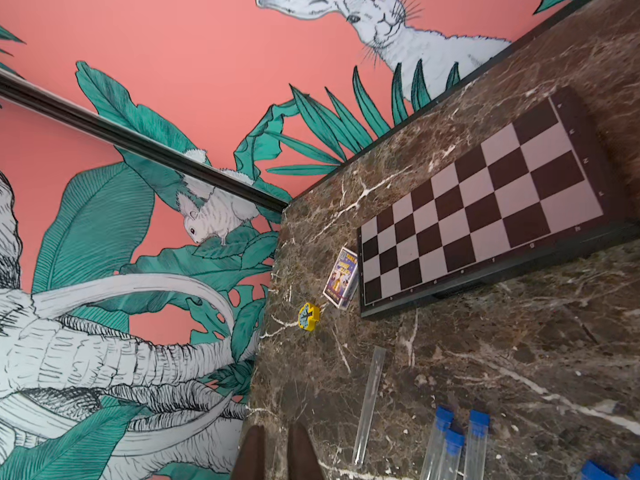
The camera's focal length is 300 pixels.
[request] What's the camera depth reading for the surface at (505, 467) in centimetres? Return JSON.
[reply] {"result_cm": 28.2}
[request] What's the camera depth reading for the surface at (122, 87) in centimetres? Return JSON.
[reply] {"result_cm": 59.0}
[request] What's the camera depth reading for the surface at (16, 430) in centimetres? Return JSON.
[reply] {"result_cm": 48.3}
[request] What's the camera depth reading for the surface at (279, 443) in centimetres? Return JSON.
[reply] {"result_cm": 55.2}
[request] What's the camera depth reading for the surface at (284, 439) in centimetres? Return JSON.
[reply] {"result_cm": 54.3}
